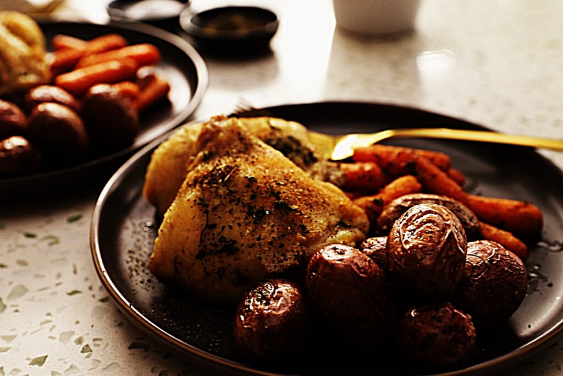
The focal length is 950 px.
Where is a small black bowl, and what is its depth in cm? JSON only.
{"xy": [230, 26], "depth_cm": 80.9}
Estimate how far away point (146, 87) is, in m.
0.686
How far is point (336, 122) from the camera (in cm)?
62.3
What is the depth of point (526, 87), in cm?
73.5
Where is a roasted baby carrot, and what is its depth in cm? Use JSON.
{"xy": [401, 151], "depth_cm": 56.7}
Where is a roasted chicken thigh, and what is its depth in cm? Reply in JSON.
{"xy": [245, 216], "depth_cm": 47.3}
